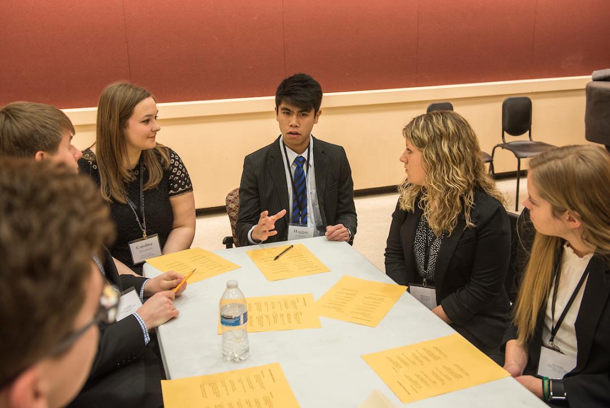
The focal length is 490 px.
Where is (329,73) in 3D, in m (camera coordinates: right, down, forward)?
(0.28, -1.50, 5.58)

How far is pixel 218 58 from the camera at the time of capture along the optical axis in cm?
518

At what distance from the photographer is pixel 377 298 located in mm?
1829

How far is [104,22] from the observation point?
4777mm

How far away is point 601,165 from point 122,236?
7.42 feet

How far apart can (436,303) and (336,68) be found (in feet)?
13.1

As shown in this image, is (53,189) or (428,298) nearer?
(53,189)

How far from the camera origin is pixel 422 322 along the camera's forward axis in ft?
5.44

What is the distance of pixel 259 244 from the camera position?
2496 millimetres

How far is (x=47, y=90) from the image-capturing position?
4785 mm

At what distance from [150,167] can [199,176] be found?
259 centimetres

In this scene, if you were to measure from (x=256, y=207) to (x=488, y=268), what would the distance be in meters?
1.35

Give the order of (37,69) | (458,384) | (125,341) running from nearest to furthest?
1. (458,384)
2. (125,341)
3. (37,69)

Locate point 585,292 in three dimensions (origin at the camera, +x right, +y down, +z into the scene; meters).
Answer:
(0.90, 0.28, 1.56)

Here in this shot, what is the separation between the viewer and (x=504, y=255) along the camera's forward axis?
82.6 inches

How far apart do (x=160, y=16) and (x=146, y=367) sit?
13.5 feet

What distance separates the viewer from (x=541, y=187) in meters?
1.60

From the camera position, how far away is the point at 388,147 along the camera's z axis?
5934 mm

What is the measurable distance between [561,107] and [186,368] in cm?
652

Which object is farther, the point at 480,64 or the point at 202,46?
the point at 480,64

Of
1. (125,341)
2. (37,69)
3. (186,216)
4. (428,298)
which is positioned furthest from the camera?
(37,69)

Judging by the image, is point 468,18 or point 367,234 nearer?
point 367,234

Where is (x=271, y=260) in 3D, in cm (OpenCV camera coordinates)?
(-15, 26, 224)
